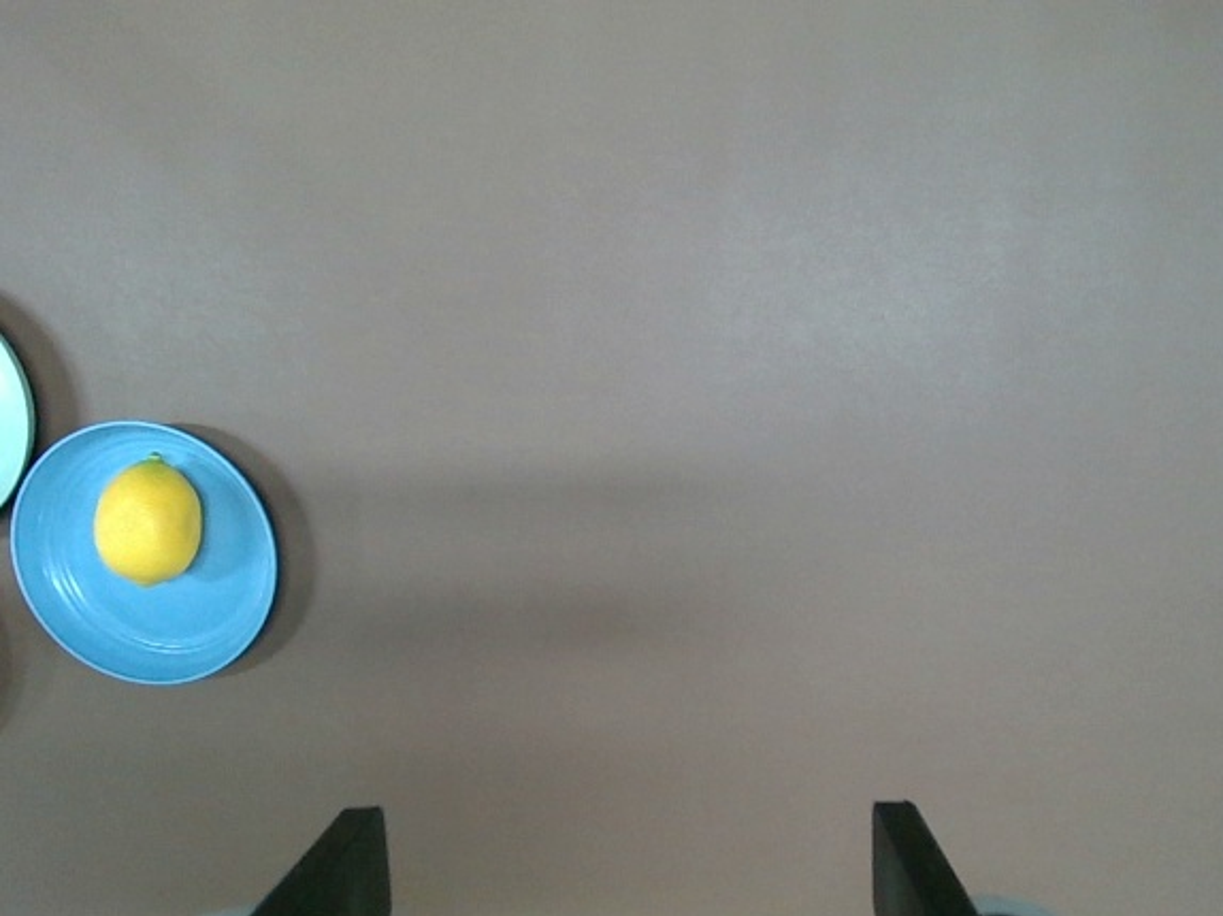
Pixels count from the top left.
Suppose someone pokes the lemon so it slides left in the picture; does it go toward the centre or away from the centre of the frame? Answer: Away from the centre
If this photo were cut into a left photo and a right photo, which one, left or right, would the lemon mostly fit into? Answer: Left
